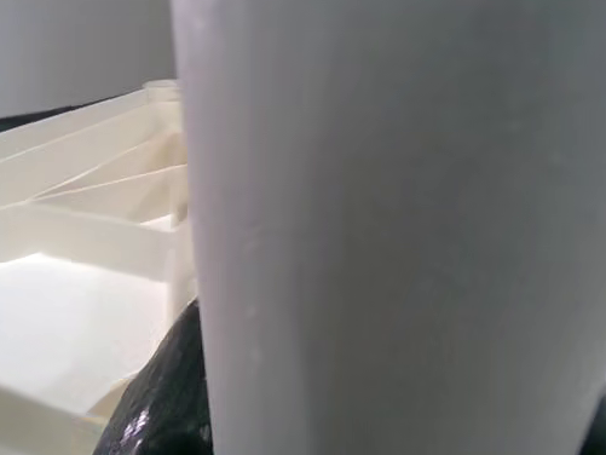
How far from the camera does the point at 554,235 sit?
0.051m

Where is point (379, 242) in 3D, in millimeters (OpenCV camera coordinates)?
(8, 1, 49)

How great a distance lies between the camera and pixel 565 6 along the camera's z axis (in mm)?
43

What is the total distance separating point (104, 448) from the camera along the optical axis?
0.059 m

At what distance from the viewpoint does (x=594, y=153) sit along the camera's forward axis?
0.049 m

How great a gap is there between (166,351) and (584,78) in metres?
0.059

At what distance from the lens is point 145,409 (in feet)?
0.197

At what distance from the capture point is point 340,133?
46 millimetres

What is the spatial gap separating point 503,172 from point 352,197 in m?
0.015

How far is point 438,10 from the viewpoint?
42mm

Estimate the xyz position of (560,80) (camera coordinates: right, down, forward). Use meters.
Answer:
(0.024, -0.014, 0.046)

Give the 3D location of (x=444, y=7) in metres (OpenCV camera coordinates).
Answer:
(0.012, -0.019, 0.042)

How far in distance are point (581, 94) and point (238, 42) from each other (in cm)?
3.4

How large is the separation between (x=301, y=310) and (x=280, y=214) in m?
0.011

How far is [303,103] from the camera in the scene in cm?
4.6

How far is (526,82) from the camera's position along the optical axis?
45 millimetres
